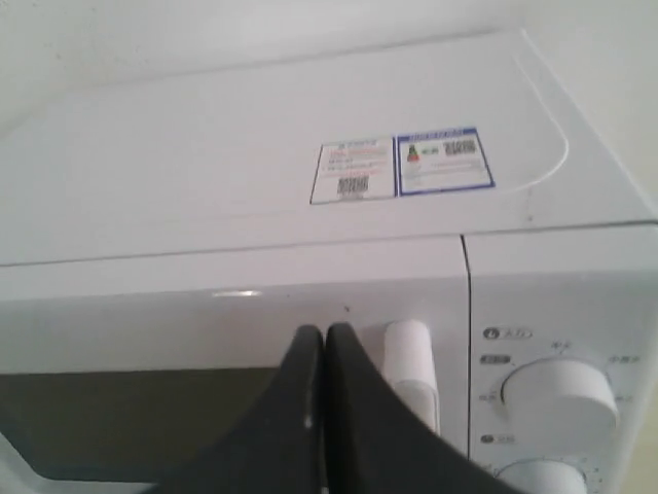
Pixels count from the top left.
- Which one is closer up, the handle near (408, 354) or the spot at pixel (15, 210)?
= handle near (408, 354)
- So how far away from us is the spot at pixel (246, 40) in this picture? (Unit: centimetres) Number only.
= 49.8
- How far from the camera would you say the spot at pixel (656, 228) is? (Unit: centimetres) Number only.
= 20.7
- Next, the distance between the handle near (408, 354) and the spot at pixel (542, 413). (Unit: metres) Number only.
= 0.068
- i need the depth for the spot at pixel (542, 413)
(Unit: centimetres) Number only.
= 22.1
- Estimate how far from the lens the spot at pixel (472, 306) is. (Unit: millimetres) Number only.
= 211
